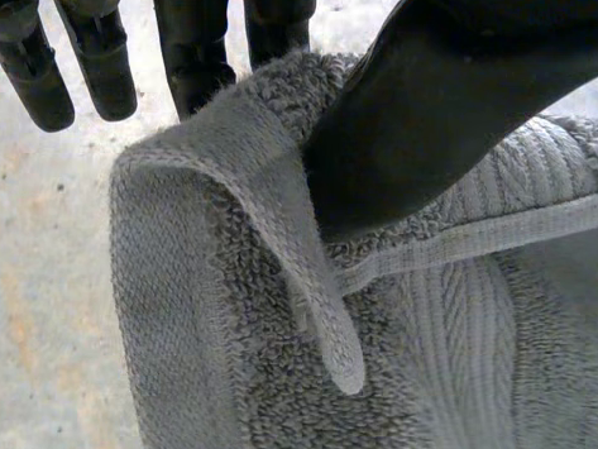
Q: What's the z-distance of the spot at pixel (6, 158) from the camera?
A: 0.527 metres.
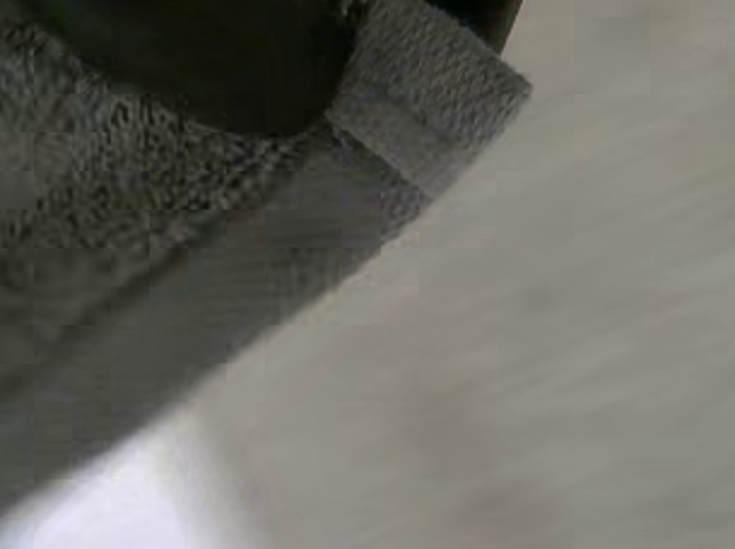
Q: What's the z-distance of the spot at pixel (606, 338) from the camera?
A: 0.542 metres.
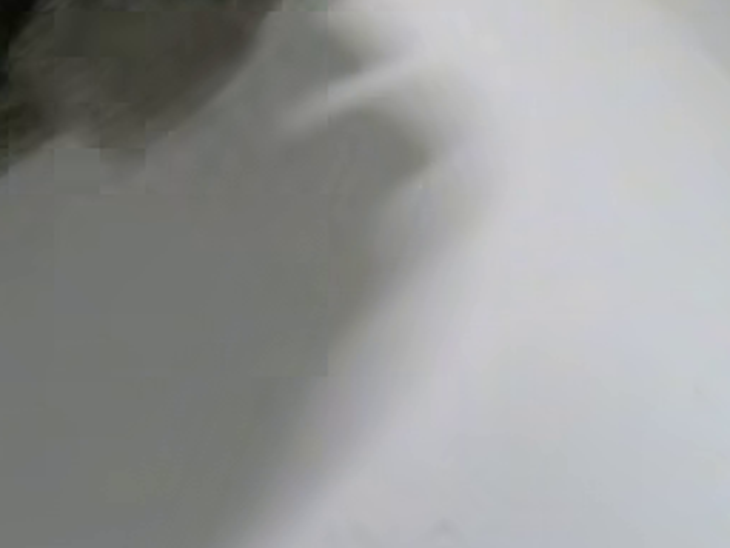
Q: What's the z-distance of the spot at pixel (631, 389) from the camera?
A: 0.337 metres.
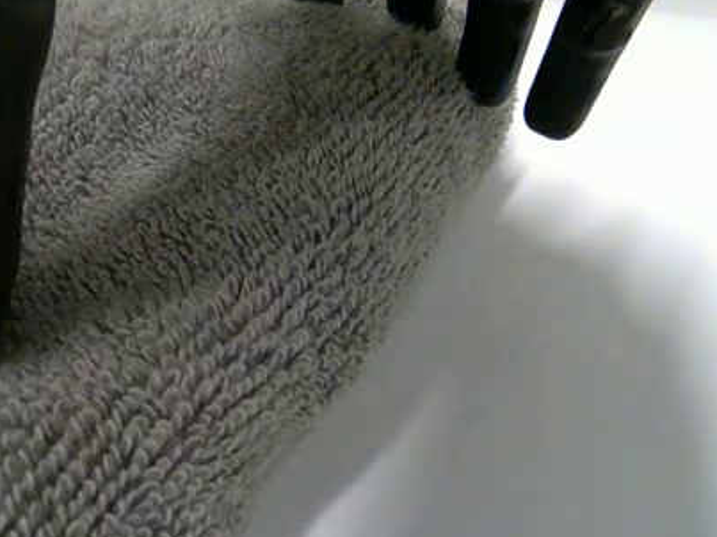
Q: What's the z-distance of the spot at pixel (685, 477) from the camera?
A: 0.220 metres.
